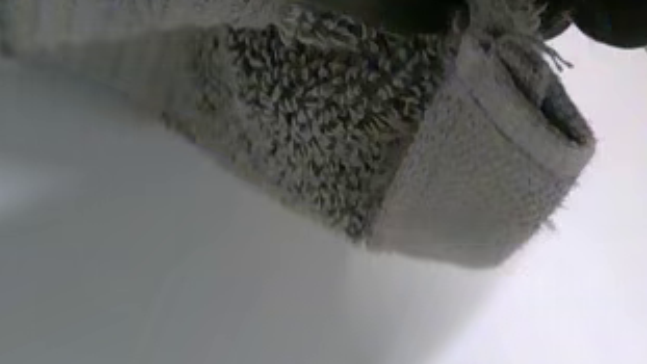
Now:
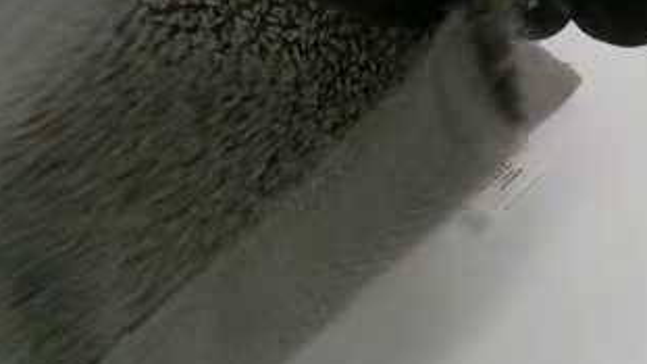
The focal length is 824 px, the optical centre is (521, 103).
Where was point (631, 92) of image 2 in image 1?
[521, 295]
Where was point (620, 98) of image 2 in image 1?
[510, 309]
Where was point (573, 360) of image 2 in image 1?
out of view
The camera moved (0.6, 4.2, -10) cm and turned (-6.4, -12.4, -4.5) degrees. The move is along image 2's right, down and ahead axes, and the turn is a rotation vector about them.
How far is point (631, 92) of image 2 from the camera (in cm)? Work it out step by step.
In image 1: (521, 295)
Lens distortion: small
Without the rotation = (521, 295) rotated by (6.4, 12.4, 4.5) degrees = (689, 209)
Shift in y = 209 - 92 = 117 px
Pixels from centre = 209 - 103 = 106 px
Depth = (focal length · move down - pixels from centre · move ahead) / shift = (824 · 4.2 - 106 · (-10)) / 117 = (3460.8 - (-1060)) / 117 = 4520.8 / 117 = 38.6 cm
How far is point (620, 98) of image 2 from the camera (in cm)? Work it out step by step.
In image 1: (510, 309)
Lens distortion: small
Without the rotation = (510, 309) rotated by (6.4, 12.4, 4.5) degrees = (676, 222)
Shift in y = 222 - 98 = 124 px
Pixels from centre = 222 - 103 = 119 px
Depth = (focal length · move down - pixels from centre · move ahead) / shift = (824 · 4.2 - 119 · (-10)) / 124 = (3460.8 - (-1190)) / 124 = 4650.8 / 124 = 37.5 cm
